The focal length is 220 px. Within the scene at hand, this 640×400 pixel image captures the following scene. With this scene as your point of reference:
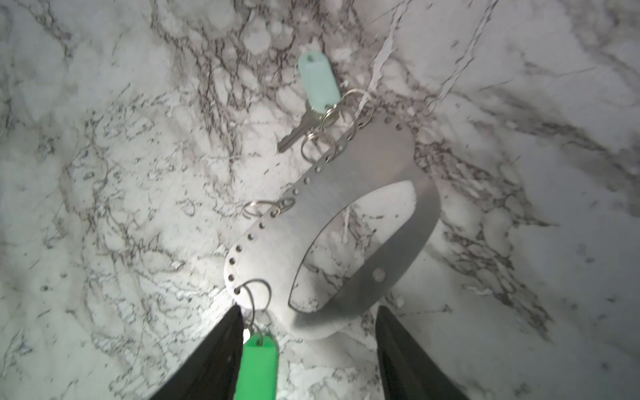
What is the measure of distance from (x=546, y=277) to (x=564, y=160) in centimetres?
6.6

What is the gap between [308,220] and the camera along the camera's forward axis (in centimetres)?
14.6

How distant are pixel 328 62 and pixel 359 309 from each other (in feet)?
0.523

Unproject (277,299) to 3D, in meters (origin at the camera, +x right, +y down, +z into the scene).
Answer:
(-0.020, 0.063, 0.139)

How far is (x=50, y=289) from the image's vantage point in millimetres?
160

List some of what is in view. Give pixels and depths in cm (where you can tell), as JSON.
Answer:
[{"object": "keys", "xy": [296, 134], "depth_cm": 15.8}, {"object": "green tag", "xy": [258, 366], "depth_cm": 12.8}, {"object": "keyring", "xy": [294, 235]}]

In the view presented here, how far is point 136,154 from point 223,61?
0.095 m

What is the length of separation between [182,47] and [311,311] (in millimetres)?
215

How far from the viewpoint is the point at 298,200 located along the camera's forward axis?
0.490 ft

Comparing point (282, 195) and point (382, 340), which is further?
point (282, 195)

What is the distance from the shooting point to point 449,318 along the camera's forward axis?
4.95 inches

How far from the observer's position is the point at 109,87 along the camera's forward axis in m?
0.188

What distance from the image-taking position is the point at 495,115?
0.469 ft

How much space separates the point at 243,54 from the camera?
6.95 inches

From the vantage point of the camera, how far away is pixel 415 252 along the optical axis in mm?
134

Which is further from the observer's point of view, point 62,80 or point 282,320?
point 62,80

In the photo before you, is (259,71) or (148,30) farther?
(148,30)

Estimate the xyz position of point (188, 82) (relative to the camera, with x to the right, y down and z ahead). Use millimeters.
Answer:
(-97, -81, 178)
